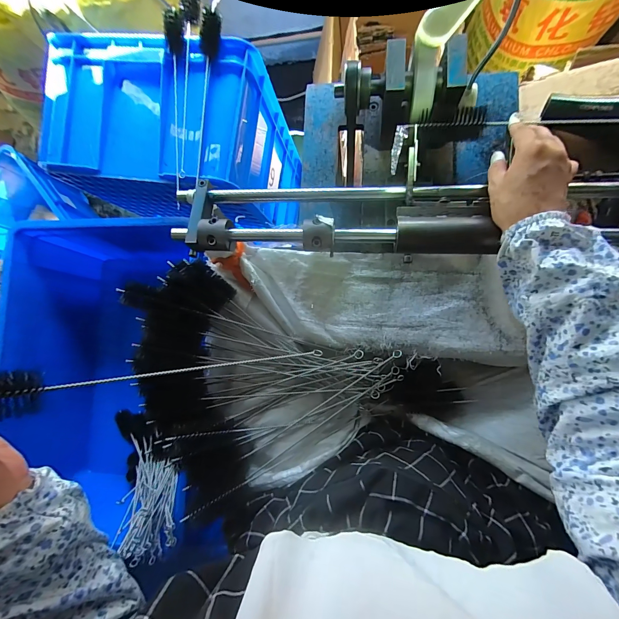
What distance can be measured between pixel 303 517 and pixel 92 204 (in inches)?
56.70

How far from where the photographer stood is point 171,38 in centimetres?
54.7

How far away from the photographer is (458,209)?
34.9 cm

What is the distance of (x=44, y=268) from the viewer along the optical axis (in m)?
0.734

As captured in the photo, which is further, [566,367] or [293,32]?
[293,32]

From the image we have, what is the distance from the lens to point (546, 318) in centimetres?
27.2

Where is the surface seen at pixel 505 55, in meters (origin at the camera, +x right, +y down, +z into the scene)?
(0.485, -0.629, 0.786)

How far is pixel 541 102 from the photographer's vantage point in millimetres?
529

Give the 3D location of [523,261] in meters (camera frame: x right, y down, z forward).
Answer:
(0.196, -0.044, 0.291)

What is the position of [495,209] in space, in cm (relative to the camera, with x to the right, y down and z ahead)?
(18.6, -9.9, 31.6)

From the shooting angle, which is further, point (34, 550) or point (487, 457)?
point (487, 457)

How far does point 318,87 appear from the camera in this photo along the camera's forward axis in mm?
505

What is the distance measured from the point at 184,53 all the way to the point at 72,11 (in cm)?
35.2

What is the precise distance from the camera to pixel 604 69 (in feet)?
1.714

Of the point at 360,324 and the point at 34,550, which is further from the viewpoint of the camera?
the point at 360,324

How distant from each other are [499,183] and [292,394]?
358 mm

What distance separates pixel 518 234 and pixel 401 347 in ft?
0.677

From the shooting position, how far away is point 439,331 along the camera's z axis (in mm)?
436

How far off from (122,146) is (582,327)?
0.748 meters

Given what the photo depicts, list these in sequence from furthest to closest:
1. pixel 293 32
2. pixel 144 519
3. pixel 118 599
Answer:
pixel 293 32 > pixel 144 519 > pixel 118 599

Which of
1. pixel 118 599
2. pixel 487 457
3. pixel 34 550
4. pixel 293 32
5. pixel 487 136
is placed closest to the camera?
pixel 34 550

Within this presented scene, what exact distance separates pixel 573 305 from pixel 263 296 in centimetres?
34.0

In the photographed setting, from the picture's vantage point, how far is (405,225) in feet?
1.112
